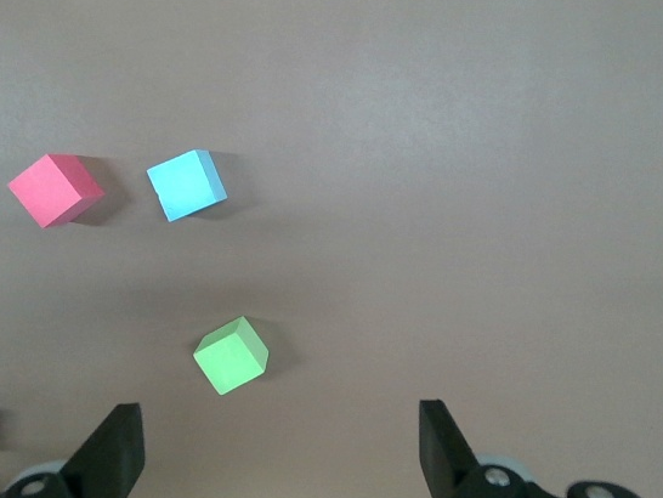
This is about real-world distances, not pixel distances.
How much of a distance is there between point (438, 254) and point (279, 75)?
0.28 metres

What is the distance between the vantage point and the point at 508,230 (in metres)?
0.57

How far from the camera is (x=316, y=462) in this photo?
0.63 meters

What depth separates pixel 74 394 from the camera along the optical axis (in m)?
0.60

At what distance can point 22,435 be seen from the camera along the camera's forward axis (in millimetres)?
612

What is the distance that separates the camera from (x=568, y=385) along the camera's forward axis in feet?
2.01

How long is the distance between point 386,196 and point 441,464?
0.45 meters

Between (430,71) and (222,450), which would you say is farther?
(222,450)

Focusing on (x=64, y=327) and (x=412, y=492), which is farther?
(x=412, y=492)

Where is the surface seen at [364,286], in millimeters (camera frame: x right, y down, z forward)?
(41, 45, 583)

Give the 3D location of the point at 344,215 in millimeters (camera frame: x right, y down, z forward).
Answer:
(15, -40, 566)

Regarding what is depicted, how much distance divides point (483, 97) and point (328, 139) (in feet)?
0.61

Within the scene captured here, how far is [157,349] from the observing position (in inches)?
23.36

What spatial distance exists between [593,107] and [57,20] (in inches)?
24.69

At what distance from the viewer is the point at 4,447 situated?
614 mm

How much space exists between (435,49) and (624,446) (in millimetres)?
561

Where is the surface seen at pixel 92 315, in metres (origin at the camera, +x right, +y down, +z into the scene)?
(-0.302, 0.084, 0.583)

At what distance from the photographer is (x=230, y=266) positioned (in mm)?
575

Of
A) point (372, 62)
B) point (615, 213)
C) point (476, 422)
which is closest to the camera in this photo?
point (372, 62)

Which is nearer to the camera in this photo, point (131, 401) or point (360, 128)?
point (360, 128)

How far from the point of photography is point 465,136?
55.1 cm

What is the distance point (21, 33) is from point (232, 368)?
1.503 feet

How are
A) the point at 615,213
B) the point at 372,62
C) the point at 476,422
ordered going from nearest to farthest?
1. the point at 372,62
2. the point at 615,213
3. the point at 476,422
